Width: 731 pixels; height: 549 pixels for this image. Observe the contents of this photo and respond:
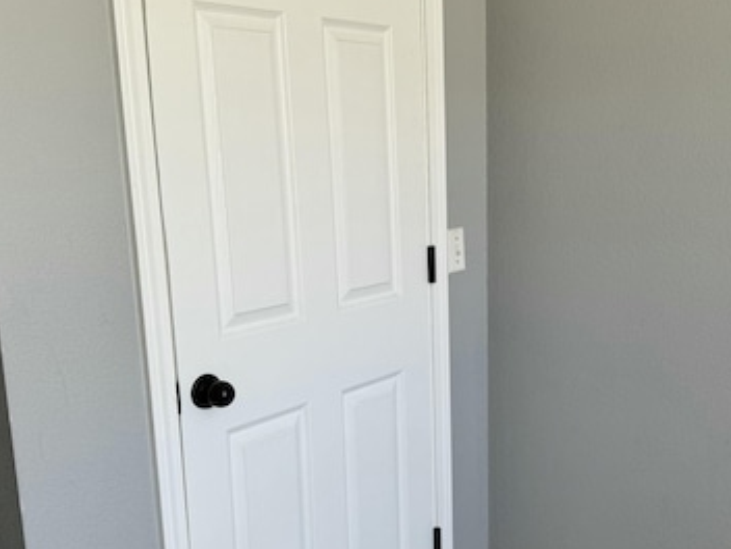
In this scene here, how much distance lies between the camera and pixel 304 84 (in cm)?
199

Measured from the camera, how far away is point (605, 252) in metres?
2.31

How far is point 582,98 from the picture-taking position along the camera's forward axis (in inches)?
90.7

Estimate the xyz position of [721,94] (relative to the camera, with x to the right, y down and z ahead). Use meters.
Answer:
(0.80, -0.41, 2.07)

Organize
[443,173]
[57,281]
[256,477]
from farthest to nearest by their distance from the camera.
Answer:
1. [443,173]
2. [256,477]
3. [57,281]

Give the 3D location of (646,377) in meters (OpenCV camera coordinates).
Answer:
(0.70, 0.25, 2.27)

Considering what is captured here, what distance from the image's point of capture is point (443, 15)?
91.6 inches

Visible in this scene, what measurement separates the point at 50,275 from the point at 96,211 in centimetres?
13

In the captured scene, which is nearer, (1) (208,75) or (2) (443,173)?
(1) (208,75)

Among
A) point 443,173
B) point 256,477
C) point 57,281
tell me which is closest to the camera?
point 57,281

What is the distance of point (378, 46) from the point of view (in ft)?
7.11

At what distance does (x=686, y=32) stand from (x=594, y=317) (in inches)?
28.2

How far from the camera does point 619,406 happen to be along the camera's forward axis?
2.33 m

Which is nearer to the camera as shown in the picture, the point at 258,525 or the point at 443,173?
the point at 258,525

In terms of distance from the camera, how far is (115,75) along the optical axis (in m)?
1.66

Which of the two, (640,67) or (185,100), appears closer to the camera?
(185,100)

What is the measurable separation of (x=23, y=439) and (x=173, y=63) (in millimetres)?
691

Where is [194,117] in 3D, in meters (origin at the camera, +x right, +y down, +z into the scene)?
(-0.30, -0.28, 1.78)

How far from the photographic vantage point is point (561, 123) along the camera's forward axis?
2.35m

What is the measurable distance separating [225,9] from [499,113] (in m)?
0.89

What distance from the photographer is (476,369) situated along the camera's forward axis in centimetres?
255

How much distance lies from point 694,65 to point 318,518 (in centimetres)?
133

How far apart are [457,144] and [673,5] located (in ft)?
2.02
